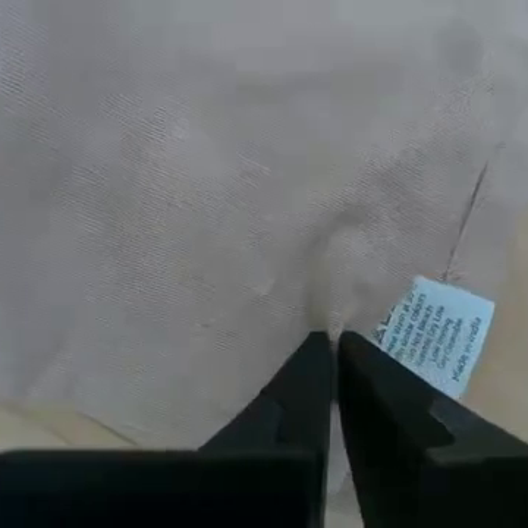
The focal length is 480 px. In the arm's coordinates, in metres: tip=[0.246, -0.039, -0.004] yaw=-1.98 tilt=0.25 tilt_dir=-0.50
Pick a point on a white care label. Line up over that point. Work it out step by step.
White care label: pixel (437, 336)
Spot straight below the gripper: (327, 341)
Offset right in the picture ~ 0.027 m
Offset up in the picture ~ 0.001 m
Picture right, in the arm's axes = (cos(yaw), sin(yaw)) = (cos(-1.98), sin(-1.98)) = (-0.398, -0.917)
Picture up, in the arm's axes = (-sin(yaw), cos(yaw)) = (0.917, -0.398)
Move = offset right * picture right + offset up * picture up = 0.027 * (-0.398, -0.917) + 0.001 * (0.917, -0.398) = (-0.010, -0.025) m
Goal = tip + move = (0.246, -0.039) + (-0.010, -0.025) = (0.236, -0.064) m
Length of the move = sqrt((-0.010)**2 + (-0.025)**2) = 0.027 m
Lined up already (within 0.02 m)? 0.027 >= 0.02, so no
